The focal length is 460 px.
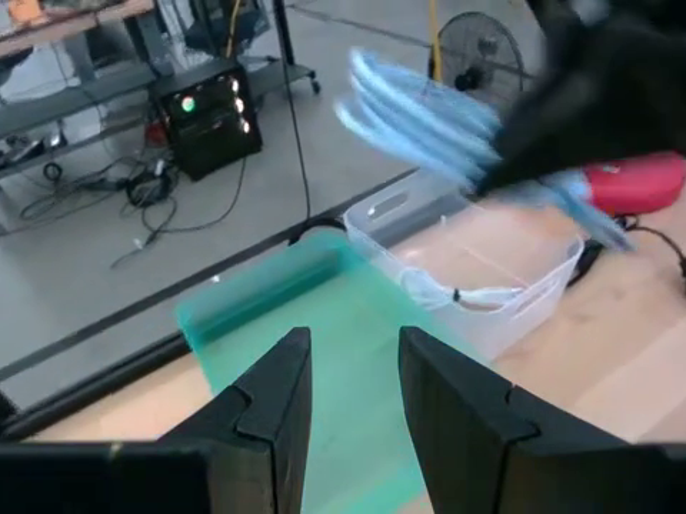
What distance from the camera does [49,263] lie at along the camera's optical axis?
2.25 m

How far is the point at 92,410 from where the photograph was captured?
43.2 cm

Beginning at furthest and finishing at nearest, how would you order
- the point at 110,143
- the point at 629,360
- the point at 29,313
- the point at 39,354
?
the point at 110,143 → the point at 29,313 → the point at 39,354 → the point at 629,360

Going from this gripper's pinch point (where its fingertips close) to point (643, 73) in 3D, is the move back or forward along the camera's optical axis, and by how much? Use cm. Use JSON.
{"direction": "forward", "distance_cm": 5.2}

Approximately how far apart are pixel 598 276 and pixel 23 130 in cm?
273.3

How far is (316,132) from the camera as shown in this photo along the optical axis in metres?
2.95

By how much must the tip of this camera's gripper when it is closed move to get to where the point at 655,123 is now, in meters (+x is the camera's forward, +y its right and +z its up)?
(0.063, 0.109, 0.068)

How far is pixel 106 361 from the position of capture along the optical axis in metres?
1.69

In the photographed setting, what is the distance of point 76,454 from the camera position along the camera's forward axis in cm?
3.4

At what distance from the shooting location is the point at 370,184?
240.9 centimetres

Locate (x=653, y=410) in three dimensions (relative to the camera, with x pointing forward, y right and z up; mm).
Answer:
(383, 247, -123)

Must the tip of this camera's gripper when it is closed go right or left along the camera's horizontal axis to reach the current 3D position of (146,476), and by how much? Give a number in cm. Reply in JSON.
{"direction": "left", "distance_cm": 1.7}

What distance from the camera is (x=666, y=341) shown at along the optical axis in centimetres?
43.0

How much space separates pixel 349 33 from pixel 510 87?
8.546ft

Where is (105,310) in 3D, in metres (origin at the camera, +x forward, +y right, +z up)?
(1.919, -1.029, -0.232)

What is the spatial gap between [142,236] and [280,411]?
8.135ft

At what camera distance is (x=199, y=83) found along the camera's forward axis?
248.3cm

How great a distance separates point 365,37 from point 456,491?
179.29 inches

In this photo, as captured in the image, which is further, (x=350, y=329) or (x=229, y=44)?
(x=229, y=44)

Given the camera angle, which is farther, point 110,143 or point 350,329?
point 110,143

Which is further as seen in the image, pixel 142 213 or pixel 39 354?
pixel 142 213

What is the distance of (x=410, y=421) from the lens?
0.317 ft

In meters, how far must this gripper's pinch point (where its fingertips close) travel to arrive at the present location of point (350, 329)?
0.37

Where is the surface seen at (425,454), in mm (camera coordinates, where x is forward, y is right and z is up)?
(89, 16, -38)

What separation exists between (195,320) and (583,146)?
376 millimetres

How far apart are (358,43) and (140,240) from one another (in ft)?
9.17

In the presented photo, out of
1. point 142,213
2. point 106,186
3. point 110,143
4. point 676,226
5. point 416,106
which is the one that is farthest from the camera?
point 110,143
